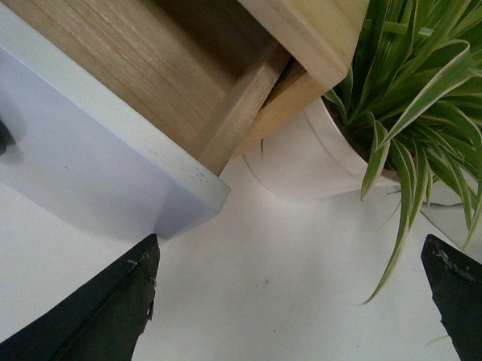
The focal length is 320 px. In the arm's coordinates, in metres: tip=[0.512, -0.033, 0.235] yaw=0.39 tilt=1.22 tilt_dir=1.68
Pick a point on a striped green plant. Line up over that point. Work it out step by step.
Striped green plant: pixel (422, 100)
Where the gripper would land: (104, 322)
Gap right in the image ≈ 0.050 m
Gap up in the image ≈ 0.067 m
Image right, in the arm's axes = (cos(yaw), sin(yaw)) = (cos(0.39), sin(0.39)) = (0.925, 0.380)
Image up, in the arm's axes = (-sin(yaw), cos(yaw)) = (-0.380, 0.925)
Move = gap right * image right + gap up * image up = 0.050 * (0.925, 0.380) + 0.067 * (-0.380, 0.925) = (0.021, 0.081) m
New position = tip + move = (0.512, -0.033) + (0.021, 0.081) = (0.533, 0.048) m
Length of the move = sqrt(0.021^2 + 0.081^2) = 0.084 m
Lined up already (within 0.02 m)? 0.084 >= 0.02, so no
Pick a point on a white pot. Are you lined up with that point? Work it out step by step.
White pot: pixel (308, 162)
Where the gripper would land: (104, 322)
Gap right in the image ≈ 0.113 m
Gap up in the image ≈ 0.134 m
Image right, in the arm's axes = (cos(yaw), sin(yaw)) = (cos(0.39), sin(0.39)) = (0.925, 0.380)
Image up, in the arm's axes = (-sin(yaw), cos(yaw)) = (-0.380, 0.925)
Move = gap right * image right + gap up * image up = 0.113 * (0.925, 0.380) + 0.134 * (-0.380, 0.925) = (0.054, 0.167) m
New position = tip + move = (0.512, -0.033) + (0.054, 0.167) = (0.566, 0.134) m
Length of the move = sqrt(0.054^2 + 0.167^2) = 0.176 m
Lined up (within 0.02 m)? 0.176 >= 0.02, so no
